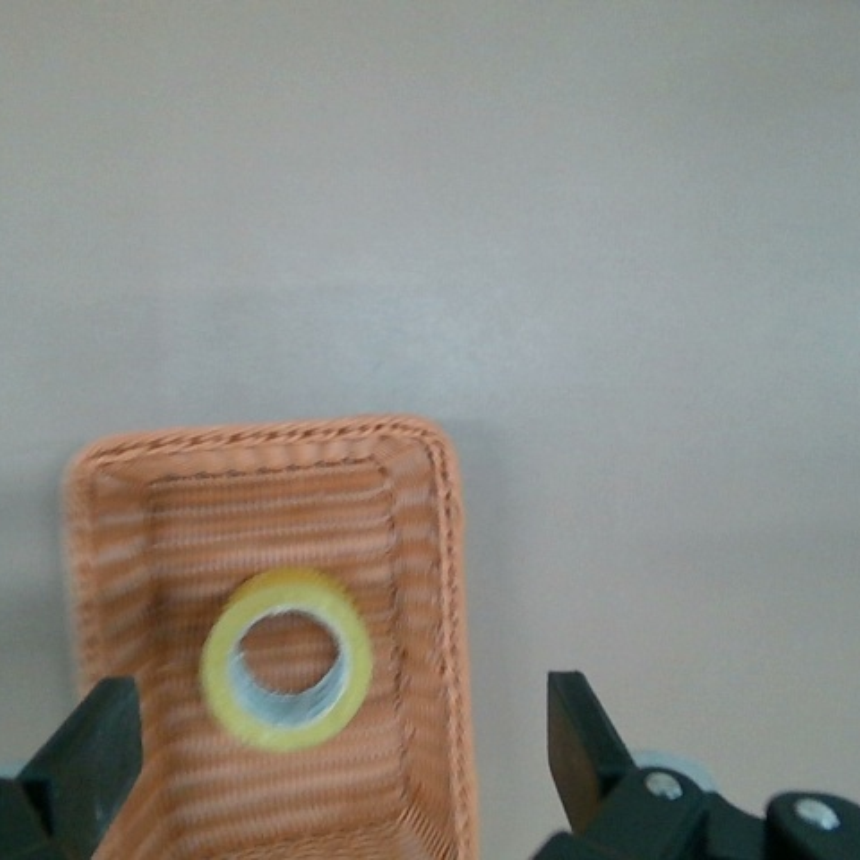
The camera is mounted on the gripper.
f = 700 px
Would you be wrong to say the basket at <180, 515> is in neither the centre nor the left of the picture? yes
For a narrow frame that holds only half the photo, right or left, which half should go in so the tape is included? left
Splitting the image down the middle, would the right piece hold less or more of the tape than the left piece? less
